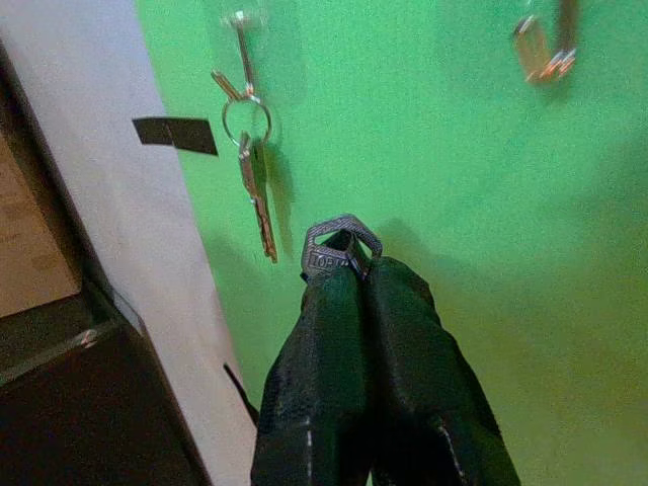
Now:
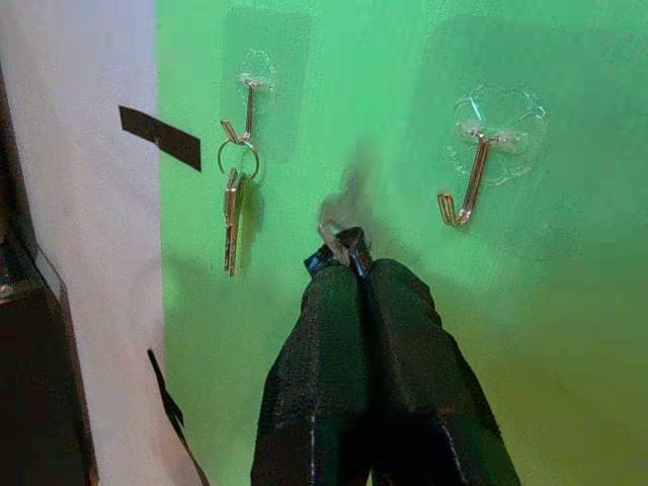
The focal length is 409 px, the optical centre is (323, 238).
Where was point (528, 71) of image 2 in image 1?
out of view
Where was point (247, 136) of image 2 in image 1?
[250, 88]
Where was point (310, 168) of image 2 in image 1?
[327, 100]
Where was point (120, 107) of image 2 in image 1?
[134, 121]
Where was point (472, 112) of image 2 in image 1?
out of view
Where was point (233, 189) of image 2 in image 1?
[246, 154]
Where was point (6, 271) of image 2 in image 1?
[91, 316]
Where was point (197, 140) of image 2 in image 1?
[206, 121]
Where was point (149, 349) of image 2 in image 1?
[223, 362]
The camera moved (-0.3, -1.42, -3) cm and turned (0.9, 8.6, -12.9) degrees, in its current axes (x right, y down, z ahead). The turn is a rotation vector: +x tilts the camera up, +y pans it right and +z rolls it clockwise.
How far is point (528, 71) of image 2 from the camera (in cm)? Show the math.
Match in image 1: out of view, so can't triangulate
Estimated depth: about 9.5 cm
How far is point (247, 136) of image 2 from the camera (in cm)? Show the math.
Match in image 1: (250, 88)
Lens distortion: small
Corrected for the turn = (250, 88) rotated by (-0.9, -8.6, 12.9) degrees = (222, 71)
Shift in y = 71 - 136 = -65 px
Pixels from centre = 71 - 238 = -167 px
Depth = (focal length * move down - pixels from centre * move ahead) / shift = (409 * (-1.42) - (-167) * (-3)) / (-65) = (-580.78 - 501) / (-65) = -1081.78 / (-65) = 16.6 cm
